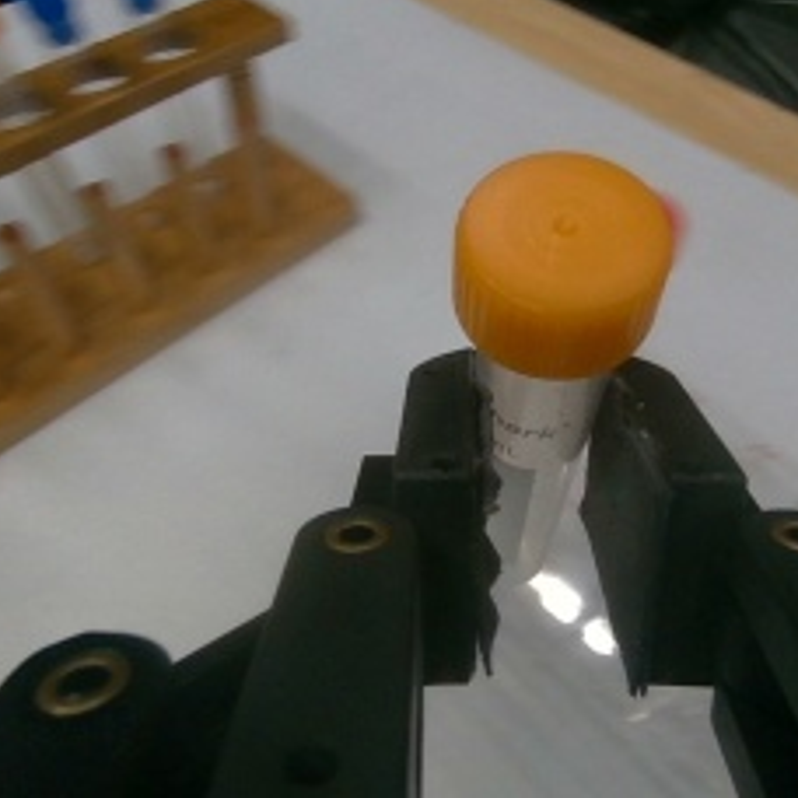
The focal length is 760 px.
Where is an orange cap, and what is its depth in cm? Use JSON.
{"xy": [561, 222], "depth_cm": 5.8}
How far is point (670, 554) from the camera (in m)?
0.075
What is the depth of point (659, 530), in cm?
7.5
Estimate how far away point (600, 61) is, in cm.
47.9
